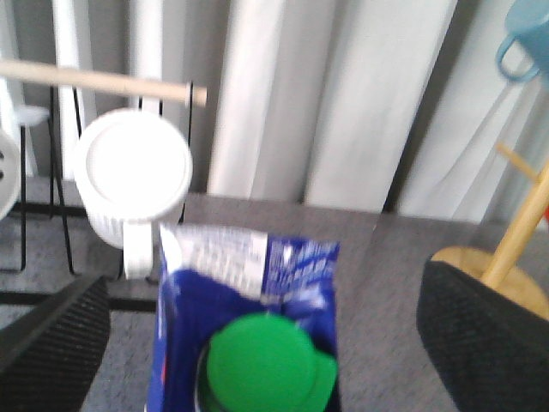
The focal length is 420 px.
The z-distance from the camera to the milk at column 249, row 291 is 118 mm.
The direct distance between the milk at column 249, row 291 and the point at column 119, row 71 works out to 426 mm.
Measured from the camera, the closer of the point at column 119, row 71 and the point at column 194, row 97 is the point at column 194, row 97.
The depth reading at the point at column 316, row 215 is 571 mm.
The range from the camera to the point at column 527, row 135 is 536 mm.
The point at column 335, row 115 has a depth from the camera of 528 mm.
